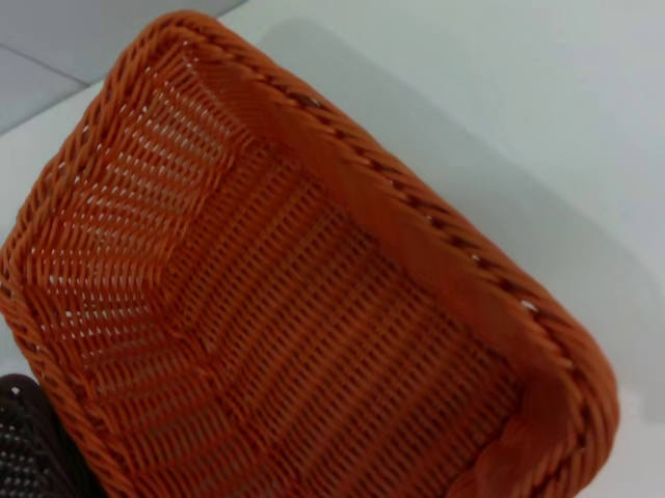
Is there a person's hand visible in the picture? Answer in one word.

No

I need to know: is the point at [81, 37] over 20 cm from the camera?

Yep

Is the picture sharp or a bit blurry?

The picture is a bit blurry, with soft detail in places.

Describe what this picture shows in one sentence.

An empty orange woven basket sits on a white surface, with part of a dark woven object at the lower left edge.

